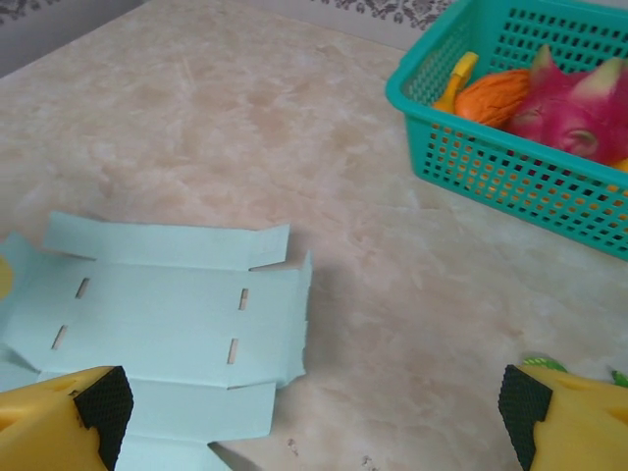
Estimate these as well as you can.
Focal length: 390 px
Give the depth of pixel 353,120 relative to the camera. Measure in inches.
18.4
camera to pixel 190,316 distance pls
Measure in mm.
321
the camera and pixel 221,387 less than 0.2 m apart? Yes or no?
No
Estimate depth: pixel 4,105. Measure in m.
0.502
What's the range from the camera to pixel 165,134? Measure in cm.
45.9
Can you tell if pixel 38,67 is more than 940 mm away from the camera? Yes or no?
No
